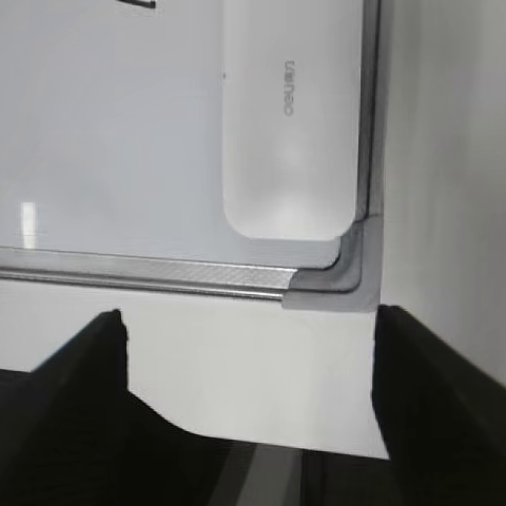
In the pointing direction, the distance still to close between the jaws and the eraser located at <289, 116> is 5.1 inches.
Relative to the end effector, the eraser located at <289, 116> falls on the right.
